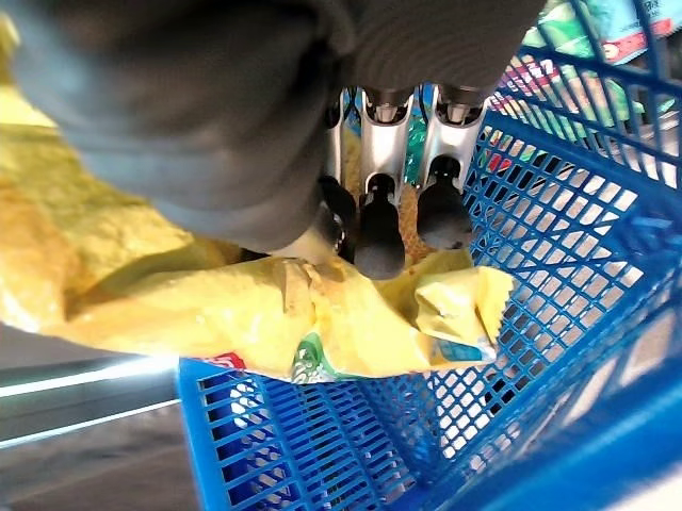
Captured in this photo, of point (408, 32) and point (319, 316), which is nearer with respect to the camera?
point (408, 32)

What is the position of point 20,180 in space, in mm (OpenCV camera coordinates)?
(-102, -31, 112)

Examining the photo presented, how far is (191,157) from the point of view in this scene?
5.4 centimetres

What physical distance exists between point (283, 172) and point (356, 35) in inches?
1.07

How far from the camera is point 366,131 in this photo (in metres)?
0.116

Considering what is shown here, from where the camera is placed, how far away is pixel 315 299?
12.2 centimetres

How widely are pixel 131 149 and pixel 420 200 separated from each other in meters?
0.091

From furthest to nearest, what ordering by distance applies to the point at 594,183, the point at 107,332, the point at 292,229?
the point at 594,183 > the point at 107,332 > the point at 292,229

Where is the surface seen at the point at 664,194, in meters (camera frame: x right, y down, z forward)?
(0.187, -0.043, 0.184)

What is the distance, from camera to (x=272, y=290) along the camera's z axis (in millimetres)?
120

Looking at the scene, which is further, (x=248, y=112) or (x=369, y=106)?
(x=369, y=106)

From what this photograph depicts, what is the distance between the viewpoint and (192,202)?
66 millimetres

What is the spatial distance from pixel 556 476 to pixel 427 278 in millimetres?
65

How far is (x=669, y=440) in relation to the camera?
0.256ft

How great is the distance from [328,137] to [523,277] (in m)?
0.254

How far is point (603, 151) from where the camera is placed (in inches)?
8.26

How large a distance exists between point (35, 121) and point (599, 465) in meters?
0.202

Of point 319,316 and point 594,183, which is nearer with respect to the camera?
point 319,316

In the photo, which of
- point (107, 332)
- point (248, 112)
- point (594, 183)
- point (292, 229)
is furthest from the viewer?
point (594, 183)

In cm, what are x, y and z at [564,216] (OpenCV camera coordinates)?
(18.5, -4.3, 26.1)

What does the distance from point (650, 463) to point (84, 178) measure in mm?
187

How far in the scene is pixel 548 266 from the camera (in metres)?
0.282

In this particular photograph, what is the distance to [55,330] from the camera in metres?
0.112
